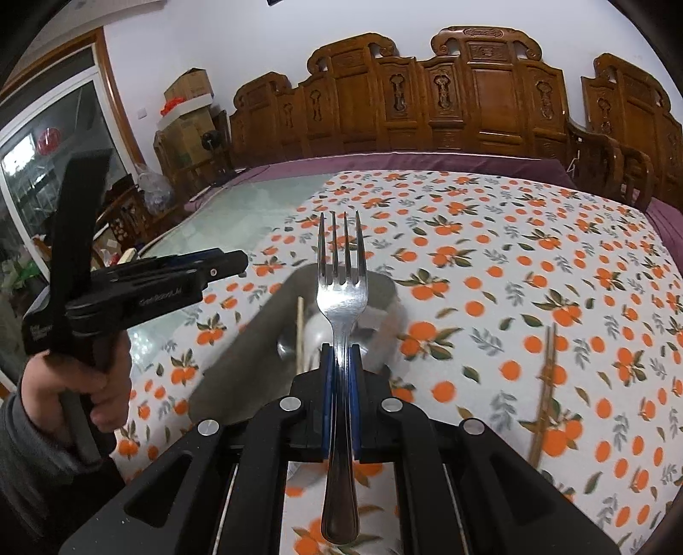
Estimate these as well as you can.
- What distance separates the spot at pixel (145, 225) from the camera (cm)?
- Roughly 121.9 cm
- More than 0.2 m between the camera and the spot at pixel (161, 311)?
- No
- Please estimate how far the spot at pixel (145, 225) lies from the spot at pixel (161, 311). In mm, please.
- Roughly 1579 mm
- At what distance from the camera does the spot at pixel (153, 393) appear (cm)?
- Roughly 26.7 cm
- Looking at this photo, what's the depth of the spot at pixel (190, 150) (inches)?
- Roughly 58.5 in
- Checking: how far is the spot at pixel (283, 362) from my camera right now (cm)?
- Roughly 26.4 cm
